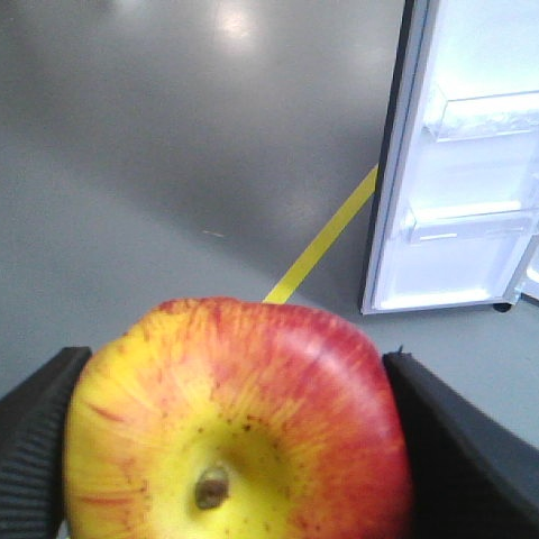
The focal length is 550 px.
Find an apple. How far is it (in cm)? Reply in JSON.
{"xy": [235, 418], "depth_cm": 9.7}
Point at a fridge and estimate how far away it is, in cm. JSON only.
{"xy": [486, 213], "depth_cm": 113.2}
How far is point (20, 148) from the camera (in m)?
2.109
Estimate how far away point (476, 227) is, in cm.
114.7
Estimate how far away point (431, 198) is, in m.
1.111
